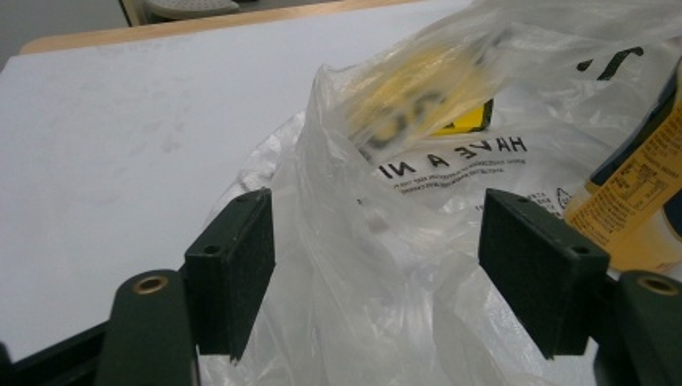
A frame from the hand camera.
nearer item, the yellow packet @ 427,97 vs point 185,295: point 185,295
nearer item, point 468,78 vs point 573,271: point 573,271
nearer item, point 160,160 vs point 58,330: point 58,330
